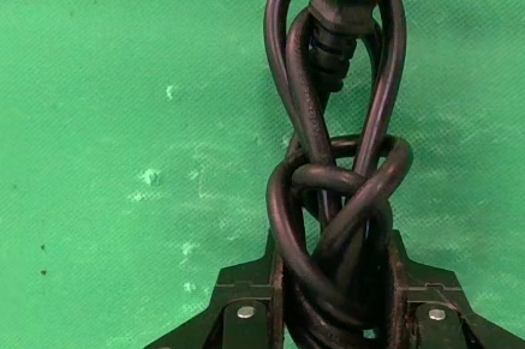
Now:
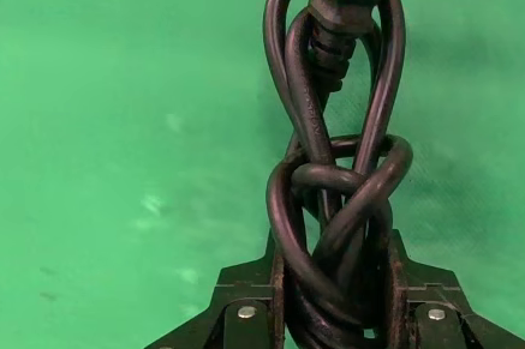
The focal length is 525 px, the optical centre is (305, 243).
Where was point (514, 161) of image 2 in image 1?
[522, 129]
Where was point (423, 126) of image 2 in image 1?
[429, 94]
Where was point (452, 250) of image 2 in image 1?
[457, 221]
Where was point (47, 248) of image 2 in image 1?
[40, 222]
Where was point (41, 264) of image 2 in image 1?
[34, 238]
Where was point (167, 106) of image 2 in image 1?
[162, 73]
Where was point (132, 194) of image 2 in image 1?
[127, 166]
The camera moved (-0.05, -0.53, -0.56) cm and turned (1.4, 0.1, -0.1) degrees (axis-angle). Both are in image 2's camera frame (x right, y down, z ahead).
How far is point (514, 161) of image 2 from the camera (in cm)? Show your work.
Match in image 1: (522, 129)
Lens distortion: small
Corrected for the turn = (522, 129) rotated by (-1.4, -0.1, 0.1) degrees = (520, 143)
Parallax in y = 143 - 161 = -18 px
Pixels from centre = 143 - 243 = -100 px
Depth = (focal length · move down - pixels from centre · move ahead) / parallax = (525 · (-0.53) - (-100) · (-0.56)) / (-18) = (-278.25 - 56) / (-18) = -334.25 / (-18) = 18.6 cm
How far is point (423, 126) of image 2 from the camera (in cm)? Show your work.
Match in image 1: (429, 94)
Lens distortion: small
Corrected for the turn = (429, 94) rotated by (-1.4, -0.1, 0.1) degrees = (427, 108)
Parallax in y = 108 - 126 = -18 px
Pixels from centre = 108 - 243 = -135 px
Depth = (focal length · move down - pixels from centre · move ahead) / parallax = (525 · (-0.53) - (-135) · (-0.56)) / (-18) = (-278.25 - 75.6) / (-18) = -353.85 / (-18) = 19.7 cm
